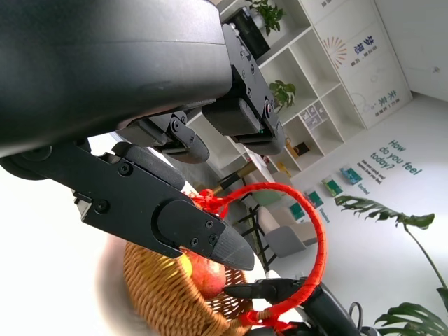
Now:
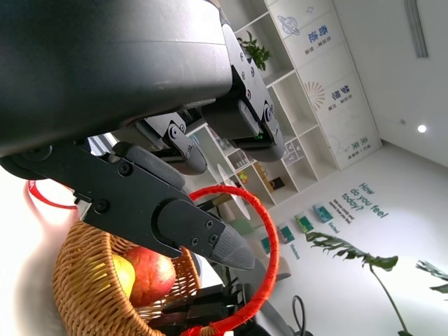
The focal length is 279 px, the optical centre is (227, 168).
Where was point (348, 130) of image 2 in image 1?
[374, 85]
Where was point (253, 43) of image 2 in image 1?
[265, 2]
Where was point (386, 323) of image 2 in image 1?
[422, 278]
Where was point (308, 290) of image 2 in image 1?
[340, 252]
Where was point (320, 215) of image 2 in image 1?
[348, 178]
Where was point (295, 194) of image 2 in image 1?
[320, 159]
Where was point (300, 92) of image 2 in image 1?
[319, 49]
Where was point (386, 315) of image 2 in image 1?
[420, 270]
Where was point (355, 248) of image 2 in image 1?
[388, 209]
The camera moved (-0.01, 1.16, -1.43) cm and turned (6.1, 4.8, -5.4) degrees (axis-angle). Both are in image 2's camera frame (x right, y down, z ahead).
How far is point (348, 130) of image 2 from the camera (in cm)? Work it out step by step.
In image 1: (374, 85)
Lens distortion: small
Corrected for the turn = (374, 85) rotated by (-6.1, -4.8, 5.4) degrees = (348, 131)
Shift in y = 131 - 130 = 1 px, too small to triangulate
Depth ≈ 375.8 cm
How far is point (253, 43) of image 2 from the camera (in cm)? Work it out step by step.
In image 1: (265, 2)
Lens distortion: small
Corrected for the turn = (265, 2) rotated by (-6.1, -4.8, 5.4) degrees = (253, 44)
Shift in y = 44 - 43 = 1 px, too small to triangulate
Depth ≈ 353.9 cm
